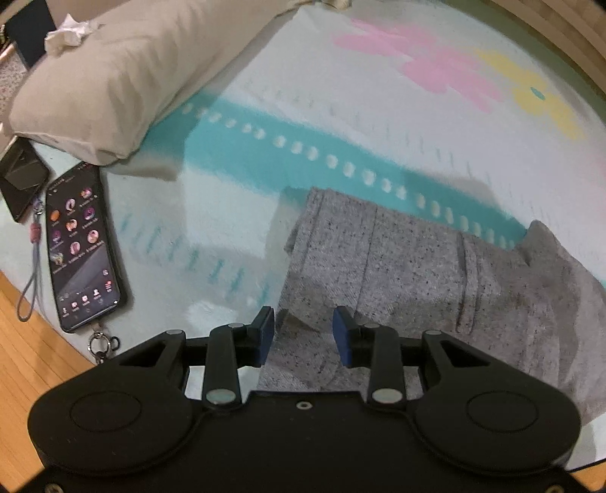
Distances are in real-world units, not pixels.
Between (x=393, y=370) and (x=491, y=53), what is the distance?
0.708 metres

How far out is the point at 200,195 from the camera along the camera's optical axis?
0.794ft

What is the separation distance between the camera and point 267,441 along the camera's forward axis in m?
0.045

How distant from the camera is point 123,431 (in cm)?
4.0

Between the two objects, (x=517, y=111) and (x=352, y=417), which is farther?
(x=517, y=111)

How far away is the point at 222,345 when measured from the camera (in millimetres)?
89

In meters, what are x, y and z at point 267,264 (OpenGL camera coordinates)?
(-0.032, -0.010, -0.228)

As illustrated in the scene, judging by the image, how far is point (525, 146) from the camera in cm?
31.9

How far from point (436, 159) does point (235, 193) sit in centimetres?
22.8

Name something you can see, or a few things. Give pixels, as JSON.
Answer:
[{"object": "beige pillow", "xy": [113, 76]}, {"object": "flowered blanket", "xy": [341, 94]}, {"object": "grey speckled pants", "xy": [409, 273]}, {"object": "wooden floor", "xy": [30, 360]}, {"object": "crumpled tissue", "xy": [72, 32]}]

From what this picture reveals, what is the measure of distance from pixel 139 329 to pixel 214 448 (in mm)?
199

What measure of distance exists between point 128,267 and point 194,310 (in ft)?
0.249

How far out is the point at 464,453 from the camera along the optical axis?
3.6cm

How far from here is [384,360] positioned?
0.077 metres

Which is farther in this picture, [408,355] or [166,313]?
[166,313]

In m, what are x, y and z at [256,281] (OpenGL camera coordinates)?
(-0.040, -0.023, -0.223)

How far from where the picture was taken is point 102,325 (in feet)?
0.626

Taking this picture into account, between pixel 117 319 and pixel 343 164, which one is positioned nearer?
pixel 117 319
